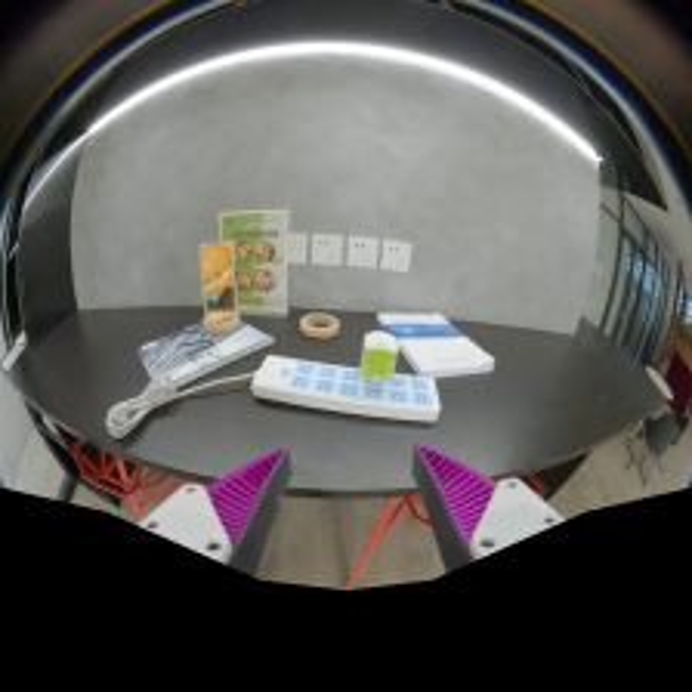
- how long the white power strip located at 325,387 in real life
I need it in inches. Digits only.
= 12.7
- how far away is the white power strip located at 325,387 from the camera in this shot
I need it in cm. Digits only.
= 45.4
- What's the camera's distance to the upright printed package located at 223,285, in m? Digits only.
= 0.606
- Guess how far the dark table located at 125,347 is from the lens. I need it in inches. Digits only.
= 21.7
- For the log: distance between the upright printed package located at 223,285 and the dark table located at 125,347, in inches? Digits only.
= 13.6
